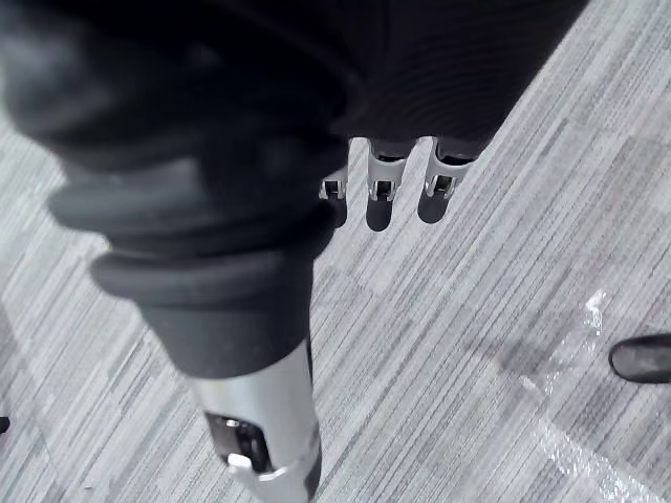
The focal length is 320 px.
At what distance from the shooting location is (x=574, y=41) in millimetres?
531

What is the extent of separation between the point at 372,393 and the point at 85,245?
1097 mm

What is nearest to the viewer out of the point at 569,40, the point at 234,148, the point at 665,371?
the point at 234,148

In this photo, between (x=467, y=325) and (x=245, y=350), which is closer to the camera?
(x=245, y=350)

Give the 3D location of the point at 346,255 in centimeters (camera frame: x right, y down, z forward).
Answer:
(3.9, -1.8, 62.6)

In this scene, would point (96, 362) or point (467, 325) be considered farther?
point (96, 362)

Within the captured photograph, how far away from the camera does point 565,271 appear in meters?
0.471

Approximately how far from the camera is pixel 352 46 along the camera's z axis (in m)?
0.044

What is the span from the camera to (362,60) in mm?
47

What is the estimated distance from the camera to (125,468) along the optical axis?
76.5 cm

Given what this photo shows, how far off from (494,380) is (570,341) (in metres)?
0.120

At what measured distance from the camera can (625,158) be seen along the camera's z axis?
0.467 meters

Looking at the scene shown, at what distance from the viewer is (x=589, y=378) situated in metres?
0.438

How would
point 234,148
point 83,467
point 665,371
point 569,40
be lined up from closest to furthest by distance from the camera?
1. point 234,148
2. point 665,371
3. point 569,40
4. point 83,467

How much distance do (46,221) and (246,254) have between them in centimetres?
164.7

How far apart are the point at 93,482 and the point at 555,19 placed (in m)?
1.151

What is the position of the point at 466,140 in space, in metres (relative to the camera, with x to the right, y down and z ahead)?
(0.033, -0.030, 0.076)

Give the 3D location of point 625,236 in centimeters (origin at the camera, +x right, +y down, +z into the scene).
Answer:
(42.7, -4.0, 45.1)

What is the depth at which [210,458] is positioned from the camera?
2.181ft

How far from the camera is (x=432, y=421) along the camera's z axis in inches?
19.80

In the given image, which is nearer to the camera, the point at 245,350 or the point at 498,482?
the point at 245,350

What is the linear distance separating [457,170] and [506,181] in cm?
47.1

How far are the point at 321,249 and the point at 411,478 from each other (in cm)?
56.7
